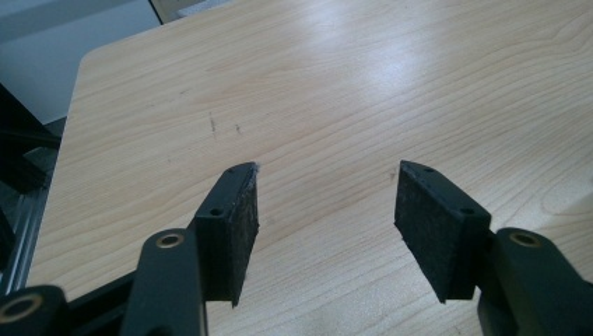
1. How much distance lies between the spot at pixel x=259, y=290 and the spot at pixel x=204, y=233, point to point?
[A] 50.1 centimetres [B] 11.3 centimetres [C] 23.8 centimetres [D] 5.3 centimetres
B
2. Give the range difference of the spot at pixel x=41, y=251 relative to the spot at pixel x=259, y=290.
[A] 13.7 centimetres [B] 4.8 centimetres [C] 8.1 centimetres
B
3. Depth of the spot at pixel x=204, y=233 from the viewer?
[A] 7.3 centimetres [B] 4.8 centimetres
A
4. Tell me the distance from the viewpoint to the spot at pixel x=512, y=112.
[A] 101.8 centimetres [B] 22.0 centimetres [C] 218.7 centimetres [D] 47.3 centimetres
B
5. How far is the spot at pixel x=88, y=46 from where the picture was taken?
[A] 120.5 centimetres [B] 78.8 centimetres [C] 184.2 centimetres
A
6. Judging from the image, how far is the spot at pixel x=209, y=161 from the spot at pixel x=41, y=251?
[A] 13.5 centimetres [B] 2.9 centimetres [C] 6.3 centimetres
A
